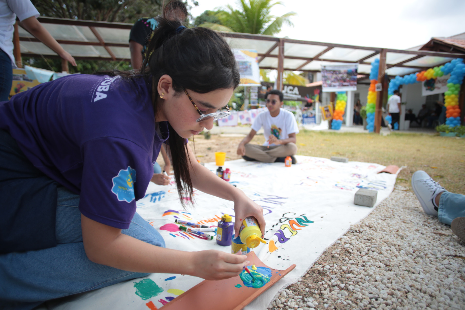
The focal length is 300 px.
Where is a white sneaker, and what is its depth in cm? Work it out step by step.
Location: (426, 191)
Edges: (418, 170), (435, 215)
Size in the image = sqrt((435 - 418)**2 + (215 - 170)**2) = 48 px
Real size ~ 21.5 cm
Distance from the camera = focal length * real size / size in the image = 300 * 21.5 / 48 = 134.4 cm
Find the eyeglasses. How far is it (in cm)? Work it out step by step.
Location: (209, 114)
Edges: (184, 92), (225, 116)
Size in the image = sqrt((225 - 184)**2 + (116 - 92)**2) = 48 px
Real size ~ 12.4 cm
Distance from the camera = focal length * real size / size in the image = 300 * 12.4 / 48 = 77.5 cm
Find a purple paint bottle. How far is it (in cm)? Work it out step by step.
Location: (225, 231)
Edges: (223, 246), (227, 214)
Size in the image = sqrt((227 - 223)**2 + (246 - 214)**2) = 32 px
Real size ~ 11.0 cm
Distance from the camera = focal length * real size / size in the image = 300 * 11.0 / 32 = 103.1 cm
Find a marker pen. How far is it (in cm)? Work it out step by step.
Location: (205, 229)
Edges: (179, 227), (217, 229)
Size in the image = sqrt((217 - 179)**2 + (229 - 227)**2) = 38 px
Real size ~ 14.9 cm
Distance from the camera = focal length * real size / size in the image = 300 * 14.9 / 38 = 117.6 cm
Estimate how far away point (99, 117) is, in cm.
62.0
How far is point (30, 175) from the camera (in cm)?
73.1
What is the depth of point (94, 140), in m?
0.599
